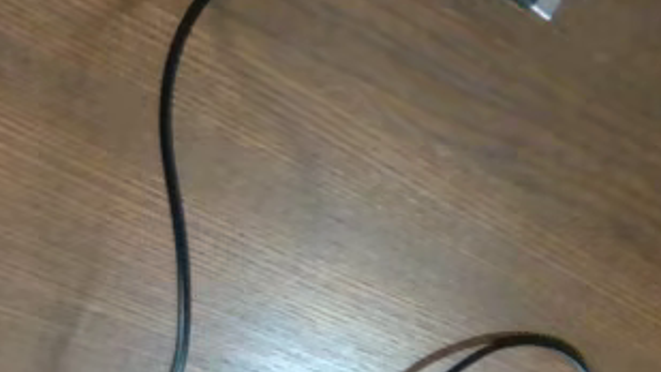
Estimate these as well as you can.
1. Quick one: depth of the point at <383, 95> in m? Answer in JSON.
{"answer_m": 0.225}
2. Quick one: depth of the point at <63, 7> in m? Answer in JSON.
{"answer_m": 0.184}
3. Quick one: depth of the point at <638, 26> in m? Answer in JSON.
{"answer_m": 0.246}
